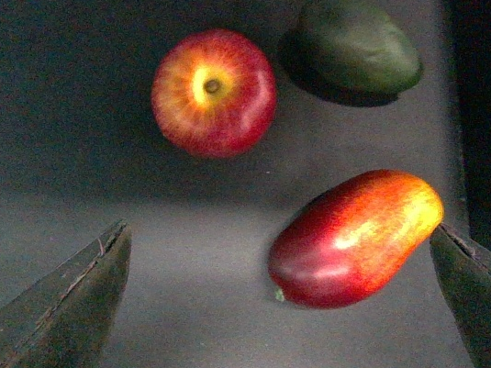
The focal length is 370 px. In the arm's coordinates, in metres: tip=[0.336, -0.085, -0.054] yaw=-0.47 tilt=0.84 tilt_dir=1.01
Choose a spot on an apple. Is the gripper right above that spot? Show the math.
Apple: at (214, 92)
Spot straight below the gripper: (237, 256)
Offset right in the picture ≈ -0.020 m
Offset up in the picture ≈ 0.084 m
Picture right, in the arm's axes = (cos(yaw), sin(yaw)) = (cos(-0.47), sin(-0.47)) = (0.892, -0.453)
Picture up, in the arm's axes = (-sin(yaw), cos(yaw)) = (0.453, 0.892)
Move = offset right × picture right + offset up × picture up = -0.020 × (0.892, -0.453) + 0.084 × (0.453, 0.892) = (0.020, 0.084) m
New position = tip + move = (0.336, -0.085) + (0.020, 0.084) = (0.356, -0.001) m
Distance to move = √(0.020² + 0.084²) = 0.086 m
Lined up (within 0.02 m)? 0.086 ≥ 0.02, so no
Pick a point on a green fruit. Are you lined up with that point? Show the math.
Green fruit: at (360, 46)
Spot straight below the gripper: (237, 256)
Offset right in the picture ≈ 0.073 m
Offset up in the picture ≈ 0.131 m
Picture right, in the arm's axes = (cos(yaw), sin(yaw)) = (cos(-0.47), sin(-0.47)) = (0.892, -0.453)
Picture up, in the arm's axes = (-sin(yaw), cos(yaw)) = (0.453, 0.892)
Move = offset right × picture right + offset up × picture up = 0.073 × (0.892, -0.453) + 0.131 × (0.453, 0.892) = (0.124, 0.084) m
New position = tip + move = (0.336, -0.085) + (0.124, 0.084) = (0.460, -0.001) m
Distance to move = √(0.124² + 0.084²) = 0.150 m
Lined up (within 0.02 m)? 0.150 ≥ 0.02, so no
